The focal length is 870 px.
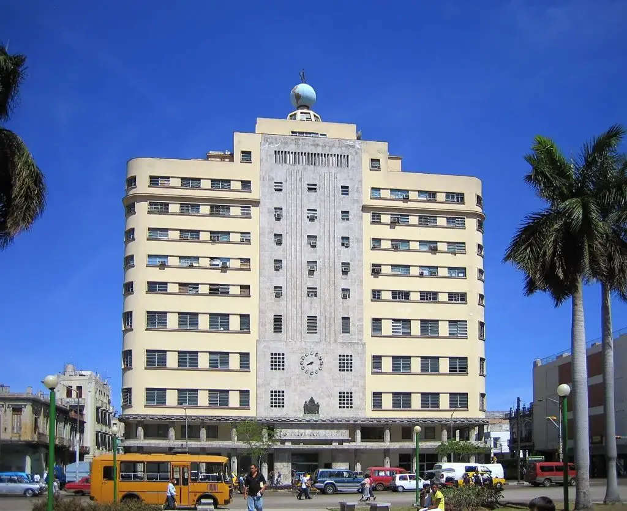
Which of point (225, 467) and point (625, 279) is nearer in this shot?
point (625, 279)

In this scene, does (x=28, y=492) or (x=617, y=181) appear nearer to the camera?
(x=617, y=181)

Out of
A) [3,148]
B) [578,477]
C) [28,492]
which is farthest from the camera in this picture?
[28,492]

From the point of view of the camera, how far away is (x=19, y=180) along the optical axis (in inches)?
1034

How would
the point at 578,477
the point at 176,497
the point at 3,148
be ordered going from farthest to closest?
the point at 176,497 > the point at 578,477 > the point at 3,148

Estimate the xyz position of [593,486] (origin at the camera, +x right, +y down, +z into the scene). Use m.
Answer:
(19.77, 16.37, 61.31)

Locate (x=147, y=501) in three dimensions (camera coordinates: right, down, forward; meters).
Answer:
(-9.14, 13.54, 47.66)

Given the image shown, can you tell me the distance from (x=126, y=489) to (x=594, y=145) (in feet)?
100

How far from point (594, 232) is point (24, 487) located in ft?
159

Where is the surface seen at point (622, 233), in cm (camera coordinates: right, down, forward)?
(1389, -99, 3897)

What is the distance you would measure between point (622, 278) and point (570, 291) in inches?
91.4

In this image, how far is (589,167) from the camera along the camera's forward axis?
38156 millimetres

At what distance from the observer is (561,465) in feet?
227

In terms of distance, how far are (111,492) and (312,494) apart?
23.0 m

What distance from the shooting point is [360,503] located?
4872 cm

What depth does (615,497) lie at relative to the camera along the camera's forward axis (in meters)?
36.5

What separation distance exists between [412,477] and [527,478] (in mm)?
9953

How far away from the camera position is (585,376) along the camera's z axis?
36.8 meters

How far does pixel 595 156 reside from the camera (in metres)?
37.9

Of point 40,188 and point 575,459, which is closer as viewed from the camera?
point 40,188

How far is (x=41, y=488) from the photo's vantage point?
6669 centimetres

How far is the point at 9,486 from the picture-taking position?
66125mm

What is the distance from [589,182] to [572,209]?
2.18m
